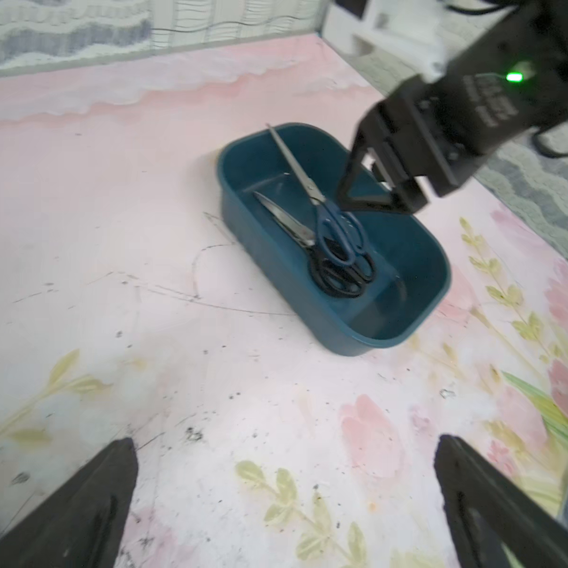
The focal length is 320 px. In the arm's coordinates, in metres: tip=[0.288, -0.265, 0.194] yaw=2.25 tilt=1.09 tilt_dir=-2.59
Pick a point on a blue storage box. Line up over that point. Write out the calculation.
Blue storage box: pixel (400, 280)
Spot straight below the gripper: (229, 489)
Gap right in the image ≈ 0.180 m
Gap up in the image ≈ 0.197 m
Image right, in the arm's axes = (cos(yaw), sin(yaw)) = (cos(2.25), sin(2.25)) = (-0.628, 0.778)
Image up, in the arm's axes = (-sin(yaw), cos(yaw)) = (-0.778, -0.628)
Move = gap right · image right + gap up · image up = 0.180 · (-0.628, 0.778) + 0.197 · (-0.778, -0.628) = (-0.266, 0.016) m
New position = tip + move = (0.288, -0.265) + (-0.266, 0.016) = (0.022, -0.249) m
Distance to move = √((-0.266)² + 0.016²) = 0.266 m
Lined up before moving (within 0.02 m)? 0.266 ≥ 0.02, so no
